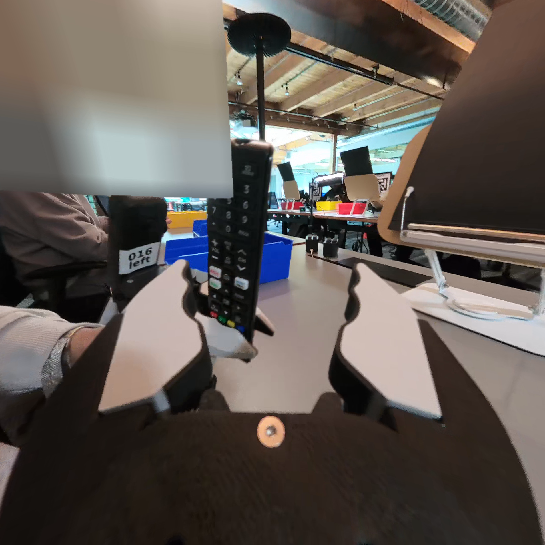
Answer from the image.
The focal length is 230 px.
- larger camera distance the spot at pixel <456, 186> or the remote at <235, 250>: spot at pixel <456, 186>
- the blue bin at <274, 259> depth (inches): 22.3
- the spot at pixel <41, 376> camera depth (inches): 9.6
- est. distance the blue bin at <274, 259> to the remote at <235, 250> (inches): 16.4
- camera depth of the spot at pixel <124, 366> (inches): 2.7
